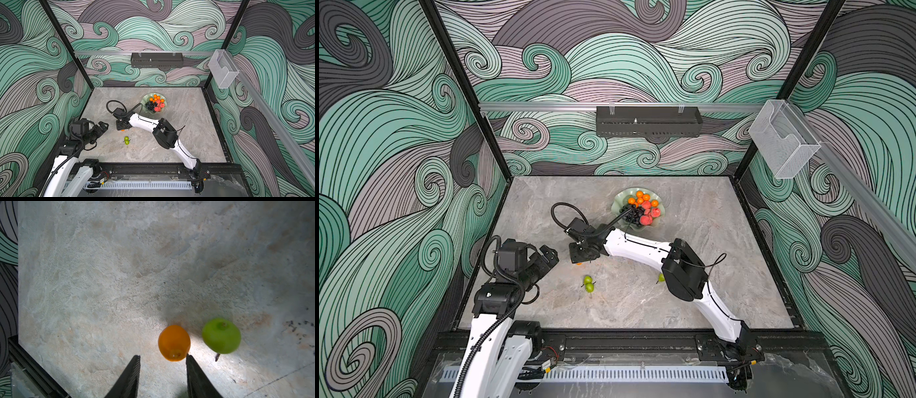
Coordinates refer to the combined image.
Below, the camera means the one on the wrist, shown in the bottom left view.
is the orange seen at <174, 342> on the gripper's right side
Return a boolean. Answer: true
